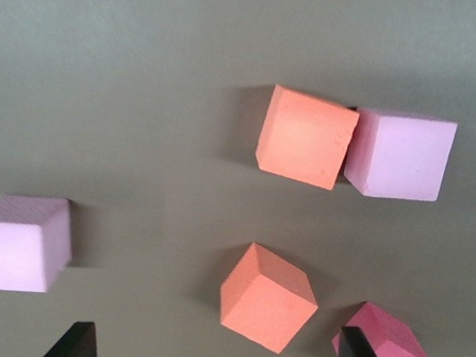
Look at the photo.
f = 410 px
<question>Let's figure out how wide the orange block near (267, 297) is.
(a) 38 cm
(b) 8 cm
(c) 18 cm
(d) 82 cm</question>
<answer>(b)</answer>
